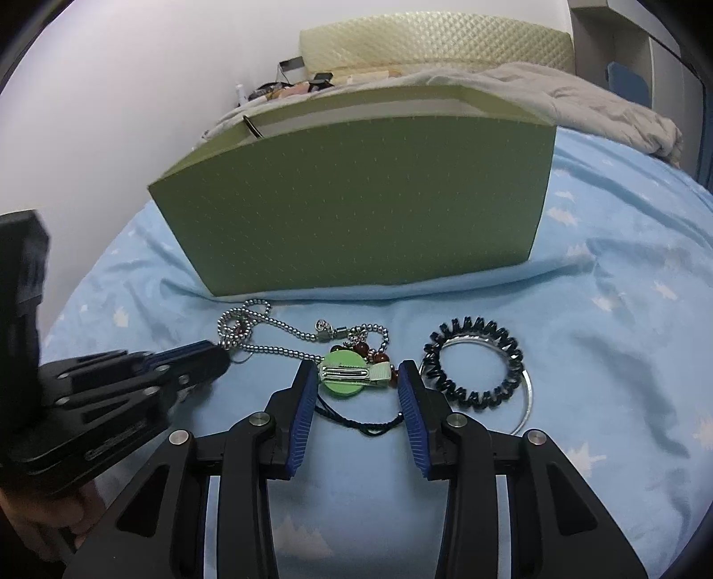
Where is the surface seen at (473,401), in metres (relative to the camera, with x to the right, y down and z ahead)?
(0.057, 0.051, 0.118)

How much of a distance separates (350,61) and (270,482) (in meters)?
1.88

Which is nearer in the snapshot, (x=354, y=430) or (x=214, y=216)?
(x=354, y=430)

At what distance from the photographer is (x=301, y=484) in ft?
0.34

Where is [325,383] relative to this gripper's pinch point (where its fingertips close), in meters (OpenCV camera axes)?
(-0.015, 0.007, 0.003)

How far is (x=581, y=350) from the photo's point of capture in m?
0.12

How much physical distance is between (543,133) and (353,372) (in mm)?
158

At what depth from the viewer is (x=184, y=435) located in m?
0.06

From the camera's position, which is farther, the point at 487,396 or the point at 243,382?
the point at 243,382

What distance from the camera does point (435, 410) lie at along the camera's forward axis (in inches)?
3.13

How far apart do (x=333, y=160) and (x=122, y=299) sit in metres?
0.29

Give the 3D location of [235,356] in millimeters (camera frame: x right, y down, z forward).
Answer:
(-77, 38, 162)

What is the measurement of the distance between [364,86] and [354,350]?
27.89 inches

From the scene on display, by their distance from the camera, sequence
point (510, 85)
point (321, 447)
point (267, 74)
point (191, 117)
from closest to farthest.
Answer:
point (321, 447)
point (510, 85)
point (191, 117)
point (267, 74)

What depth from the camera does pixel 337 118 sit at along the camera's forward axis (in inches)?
9.64

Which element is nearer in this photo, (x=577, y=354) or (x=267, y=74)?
(x=577, y=354)

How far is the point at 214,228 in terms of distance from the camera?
0.15 m

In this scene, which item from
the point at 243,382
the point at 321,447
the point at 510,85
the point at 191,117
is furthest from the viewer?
the point at 191,117

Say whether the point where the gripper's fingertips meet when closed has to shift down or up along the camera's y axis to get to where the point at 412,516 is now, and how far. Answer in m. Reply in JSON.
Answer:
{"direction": "down", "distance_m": 0.056}

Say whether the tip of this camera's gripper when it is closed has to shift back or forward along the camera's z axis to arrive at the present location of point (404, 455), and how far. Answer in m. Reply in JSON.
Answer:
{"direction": "back", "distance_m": 0.021}

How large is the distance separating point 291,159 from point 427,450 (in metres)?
0.14

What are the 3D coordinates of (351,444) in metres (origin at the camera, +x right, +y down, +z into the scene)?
(-0.002, 0.069, 0.115)

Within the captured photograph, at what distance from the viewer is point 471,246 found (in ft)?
0.50

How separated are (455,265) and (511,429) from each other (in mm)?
102

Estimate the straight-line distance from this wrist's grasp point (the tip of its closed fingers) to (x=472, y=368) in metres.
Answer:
0.06

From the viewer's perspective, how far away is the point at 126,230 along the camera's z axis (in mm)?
433

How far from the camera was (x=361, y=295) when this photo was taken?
17.6 centimetres
